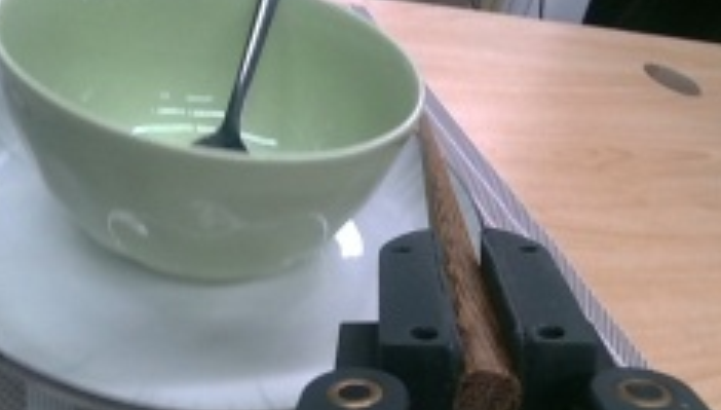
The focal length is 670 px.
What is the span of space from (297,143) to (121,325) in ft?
0.32

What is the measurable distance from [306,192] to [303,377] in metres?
0.06

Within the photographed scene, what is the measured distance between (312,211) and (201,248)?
3.1 cm

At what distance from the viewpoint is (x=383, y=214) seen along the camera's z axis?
0.26 metres

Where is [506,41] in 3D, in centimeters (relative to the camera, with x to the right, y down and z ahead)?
(10.5, -11.6, 48.2)

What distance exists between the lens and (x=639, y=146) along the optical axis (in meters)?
0.41

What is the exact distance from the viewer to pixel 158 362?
183mm

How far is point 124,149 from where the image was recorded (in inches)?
5.97

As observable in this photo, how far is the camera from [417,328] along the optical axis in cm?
7.9

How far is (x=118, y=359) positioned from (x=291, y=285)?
0.06 metres

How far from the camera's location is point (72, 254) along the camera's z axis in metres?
0.20

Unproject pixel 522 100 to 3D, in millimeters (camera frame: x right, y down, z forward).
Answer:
(99, -64, 410)

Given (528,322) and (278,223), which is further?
(278,223)

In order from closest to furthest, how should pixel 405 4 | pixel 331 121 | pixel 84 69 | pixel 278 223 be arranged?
pixel 278 223 < pixel 84 69 < pixel 331 121 < pixel 405 4

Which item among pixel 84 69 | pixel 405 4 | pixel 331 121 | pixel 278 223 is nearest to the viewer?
pixel 278 223

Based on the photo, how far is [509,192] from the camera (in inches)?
12.58

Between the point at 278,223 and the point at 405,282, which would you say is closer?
the point at 405,282

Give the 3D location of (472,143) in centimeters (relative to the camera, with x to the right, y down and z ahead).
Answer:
(5.9, -3.2, 35.0)

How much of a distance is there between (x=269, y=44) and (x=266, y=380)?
125 mm

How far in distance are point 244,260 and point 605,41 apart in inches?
18.00

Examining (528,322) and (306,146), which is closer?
(528,322)

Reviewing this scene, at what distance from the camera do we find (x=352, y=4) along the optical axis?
0.46m

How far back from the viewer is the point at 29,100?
15.6cm
